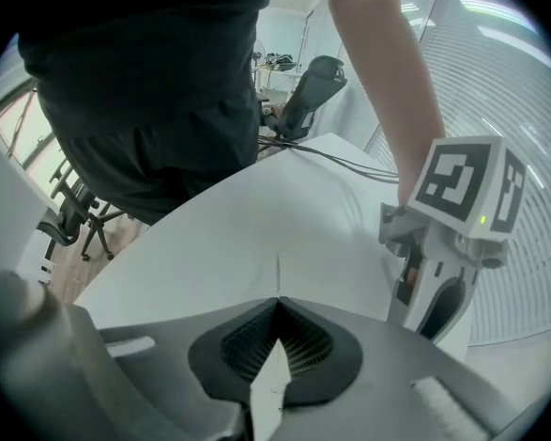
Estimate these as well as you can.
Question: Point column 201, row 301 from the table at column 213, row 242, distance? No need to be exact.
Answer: about 0.07 metres

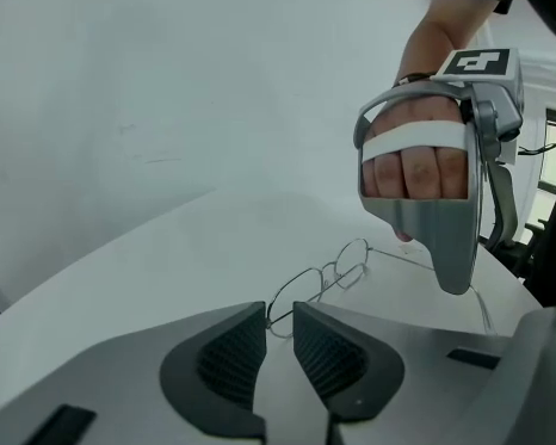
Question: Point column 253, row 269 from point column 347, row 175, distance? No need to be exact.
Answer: about 0.72 metres

